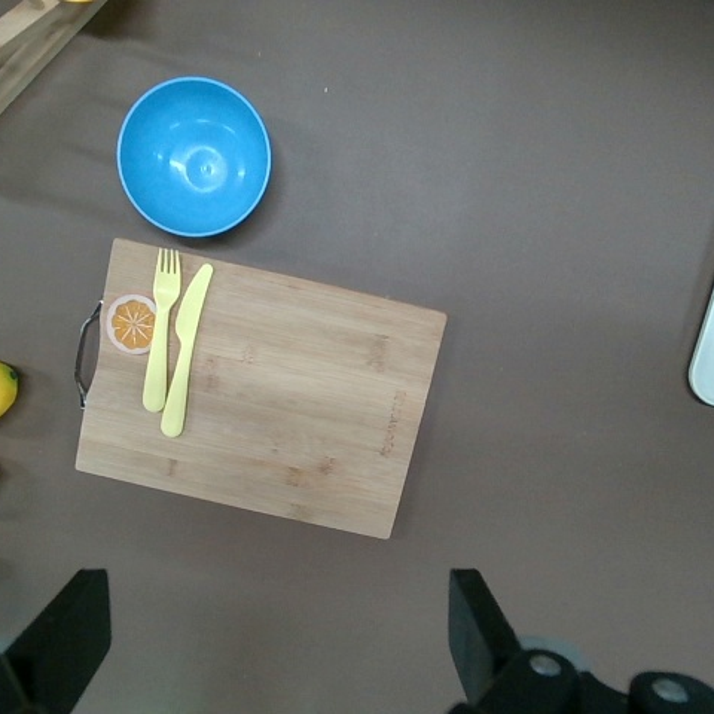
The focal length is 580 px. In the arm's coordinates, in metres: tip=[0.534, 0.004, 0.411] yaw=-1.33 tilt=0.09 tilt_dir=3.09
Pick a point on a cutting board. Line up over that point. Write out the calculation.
Cutting board: pixel (310, 378)
Where the gripper would land: (317, 354)
Error right in the picture ≈ -0.007 m
Error up in the picture ≈ -0.024 m
Picture right, in the arm's axes = (cos(yaw), sin(yaw)) = (cos(-1.33), sin(-1.33)) = (0.238, -0.971)
Picture up, in the arm's axes = (-sin(yaw), cos(yaw)) = (0.971, 0.238)
Move = error right * picture right + error up * picture up = -0.007 * (0.238, -0.971) + (-0.024) * (0.971, 0.238) = (-0.025, 0.001) m
Goal = tip + move = (0.534, 0.004) + (-0.025, 0.001) = (0.509, 0.005) m
Length of the move = sqrt((-0.025)^2 + 0.001^2) = 0.025 m
Lined up before moving (within 0.02 m)? 0.025 >= 0.02, so no
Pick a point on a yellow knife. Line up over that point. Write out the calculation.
Yellow knife: pixel (188, 316)
Where the gripper would land: (317, 354)
Error right in the picture ≈ -0.122 m
Error up in the picture ≈ 0.040 m
Picture right, in the arm's axes = (cos(yaw), sin(yaw)) = (cos(-1.33), sin(-1.33)) = (0.238, -0.971)
Picture up, in the arm's axes = (-sin(yaw), cos(yaw)) = (0.971, 0.238)
Move = error right * picture right + error up * picture up = -0.122 * (0.238, -0.971) + 0.040 * (0.971, 0.238) = (0.010, 0.128) m
Goal = tip + move = (0.534, 0.004) + (0.010, 0.128) = (0.544, 0.132) m
Length of the move = sqrt(0.010^2 + 0.128^2) = 0.128 m
Lined up before moving (within 0.02 m)? 0.128 >= 0.02, so no
